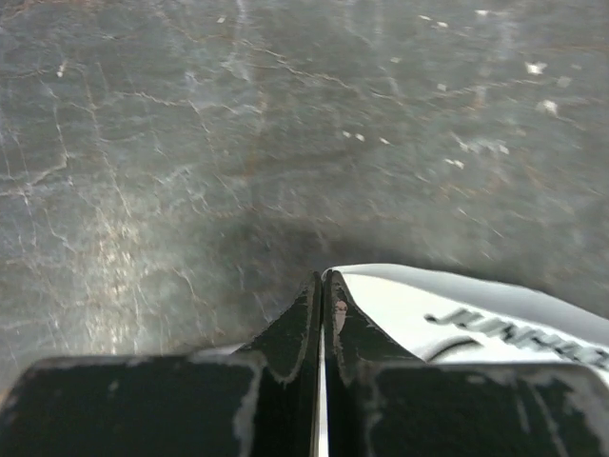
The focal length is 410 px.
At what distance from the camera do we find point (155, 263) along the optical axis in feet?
0.634

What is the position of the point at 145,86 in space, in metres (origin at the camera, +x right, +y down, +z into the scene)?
(-0.070, -0.063, 0.186)

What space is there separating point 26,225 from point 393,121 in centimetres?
17.7

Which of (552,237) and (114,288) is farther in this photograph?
(552,237)

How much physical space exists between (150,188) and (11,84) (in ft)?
0.219

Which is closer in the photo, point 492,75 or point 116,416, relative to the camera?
point 116,416

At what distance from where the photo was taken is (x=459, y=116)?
0.223 metres

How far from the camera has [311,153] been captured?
0.674 ft

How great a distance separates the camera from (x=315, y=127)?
20.5cm

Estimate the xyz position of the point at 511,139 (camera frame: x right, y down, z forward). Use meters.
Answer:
(0.121, -0.052, 0.232)

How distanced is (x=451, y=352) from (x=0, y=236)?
22.8 cm

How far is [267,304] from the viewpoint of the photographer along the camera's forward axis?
20.7 cm

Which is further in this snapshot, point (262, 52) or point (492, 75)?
point (492, 75)

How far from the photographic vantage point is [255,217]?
202 millimetres

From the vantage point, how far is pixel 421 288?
22.5 cm

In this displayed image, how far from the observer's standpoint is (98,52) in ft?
0.591

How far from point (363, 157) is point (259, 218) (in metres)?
0.062
